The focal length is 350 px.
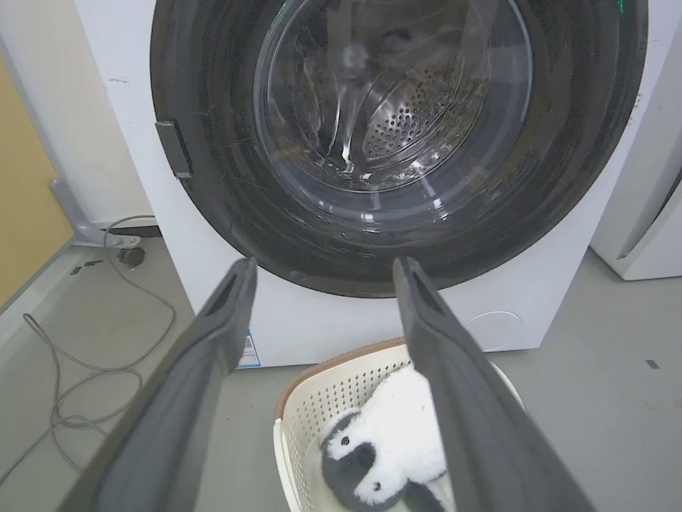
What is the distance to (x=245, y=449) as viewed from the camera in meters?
0.577

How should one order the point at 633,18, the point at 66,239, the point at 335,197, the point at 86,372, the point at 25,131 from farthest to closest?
the point at 66,239, the point at 25,131, the point at 86,372, the point at 335,197, the point at 633,18

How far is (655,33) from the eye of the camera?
0.341 metres

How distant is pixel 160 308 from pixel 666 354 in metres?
1.103

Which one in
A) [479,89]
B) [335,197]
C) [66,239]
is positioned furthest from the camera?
[66,239]

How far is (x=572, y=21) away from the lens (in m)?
0.314

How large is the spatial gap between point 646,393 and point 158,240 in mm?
1259

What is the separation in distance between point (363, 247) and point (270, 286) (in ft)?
0.537

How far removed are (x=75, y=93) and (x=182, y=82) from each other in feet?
2.499

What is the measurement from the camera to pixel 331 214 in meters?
0.478

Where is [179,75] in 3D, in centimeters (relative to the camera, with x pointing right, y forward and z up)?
(-15.9, 32.7, 17.6)

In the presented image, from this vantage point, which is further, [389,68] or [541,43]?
[389,68]

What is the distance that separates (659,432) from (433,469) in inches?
16.13

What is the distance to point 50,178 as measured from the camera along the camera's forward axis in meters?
0.899

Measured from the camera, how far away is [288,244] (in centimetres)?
45.2

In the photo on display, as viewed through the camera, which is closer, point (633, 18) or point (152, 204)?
point (633, 18)

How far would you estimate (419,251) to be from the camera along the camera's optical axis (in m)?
0.464

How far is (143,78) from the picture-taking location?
34.5 centimetres

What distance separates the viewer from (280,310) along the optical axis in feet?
1.848

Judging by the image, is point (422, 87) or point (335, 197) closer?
point (422, 87)

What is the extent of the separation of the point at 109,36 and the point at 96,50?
0.020 m

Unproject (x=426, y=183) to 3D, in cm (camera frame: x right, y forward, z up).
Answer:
(11.5, 47.4, 9.9)

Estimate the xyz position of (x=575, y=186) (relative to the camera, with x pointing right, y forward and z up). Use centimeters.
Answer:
(27.2, 40.2, 8.0)
